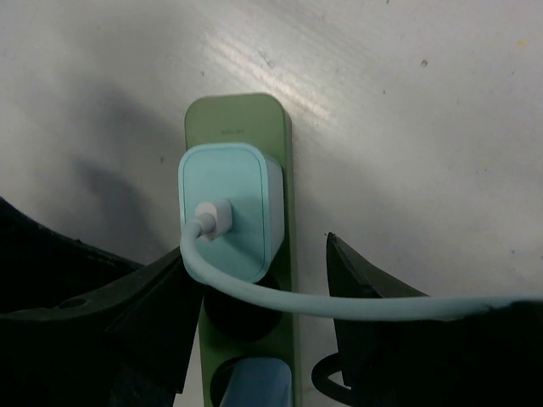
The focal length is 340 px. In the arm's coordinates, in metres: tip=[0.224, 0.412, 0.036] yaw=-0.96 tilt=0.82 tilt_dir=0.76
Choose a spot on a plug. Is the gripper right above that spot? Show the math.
Plug: pixel (225, 195)
Spot straight below the gripper: (266, 243)
Error right in the image ≈ -0.002 m
Error up in the image ≈ 0.023 m
Image right, in the arm's axes = (cos(yaw), sin(yaw)) = (cos(-0.96), sin(-0.96)) = (0.574, -0.819)
Image up, in the arm's axes = (-sin(yaw), cos(yaw)) = (0.819, 0.574)
Move = error right × image right + error up × image up = -0.002 × (0.574, -0.819) + 0.023 × (0.819, 0.574) = (0.018, 0.015) m
New position = tip + move = (0.224, 0.412) + (0.018, 0.015) = (0.242, 0.427) m
Distance to move = √(0.018² + 0.015²) = 0.023 m
Lined up (within 0.02 m)? 0.023 ≥ 0.02, so no
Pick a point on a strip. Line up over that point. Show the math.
Strip: pixel (238, 114)
Spot straight below the gripper: (266, 243)
Error right in the image ≈ -0.011 m
Error up in the image ≈ 0.057 m
Image right, in the arm's axes = (cos(yaw), sin(yaw)) = (cos(-0.96), sin(-0.96)) = (0.574, -0.819)
Image up, in the arm's axes = (-sin(yaw), cos(yaw)) = (0.819, 0.574)
Move = error right × image right + error up × image up = -0.011 × (0.574, -0.819) + 0.057 × (0.819, 0.574) = (0.040, 0.042) m
New position = tip + move = (0.224, 0.412) + (0.040, 0.042) = (0.264, 0.454) m
Distance to move = √(0.040² + 0.042²) = 0.058 m
Lined up to begin with (within 0.02 m)? 0.058 ≥ 0.02, so no
